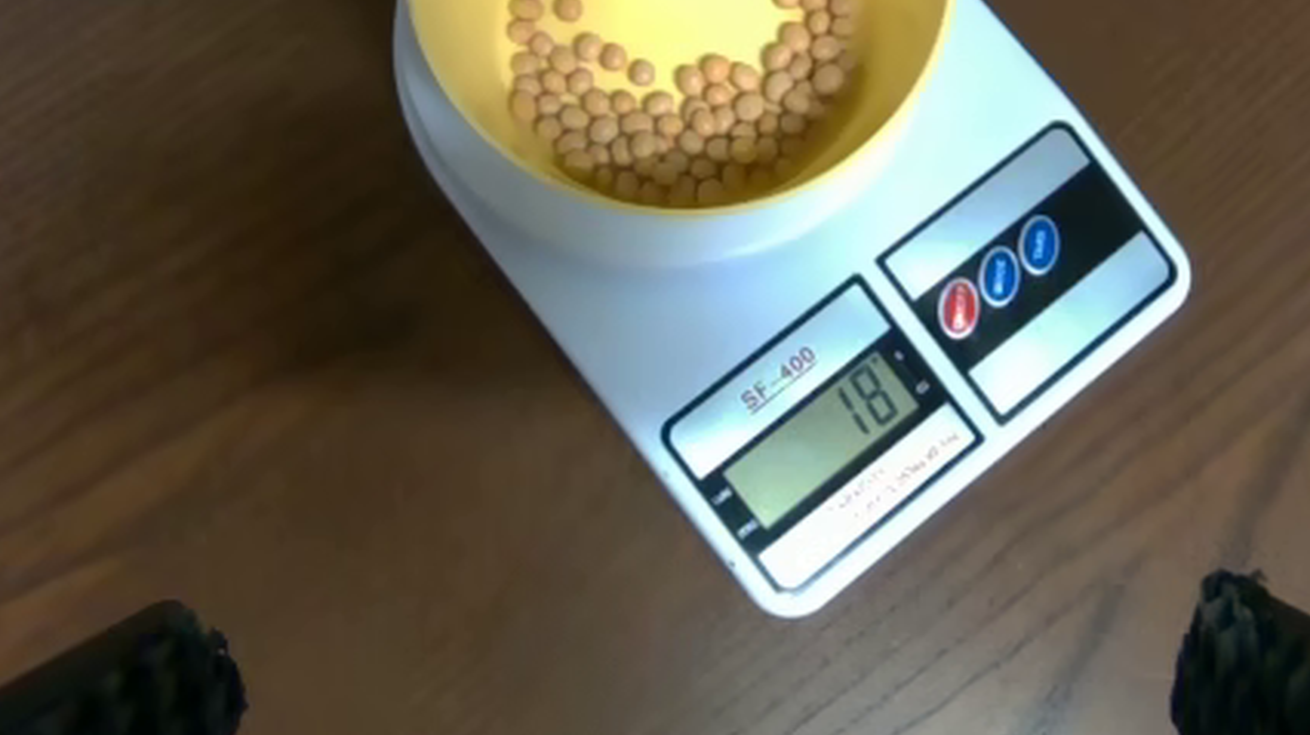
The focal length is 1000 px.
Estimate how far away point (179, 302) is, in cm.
28.2
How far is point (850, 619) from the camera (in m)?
0.270
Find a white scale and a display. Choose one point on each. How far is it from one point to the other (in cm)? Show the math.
White scale: pixel (877, 349), depth ≈ 26.5 cm
Display: pixel (853, 413), depth ≈ 26.3 cm
Difference in the image plane ≈ 1.8 cm
Depth difference = 26.5 − 26.3 = 0.2 cm
Distance = √(difference in the image plane² + depth difference²) = √(1.8² + 0.2²) = 1.8 cm
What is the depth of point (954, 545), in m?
0.275
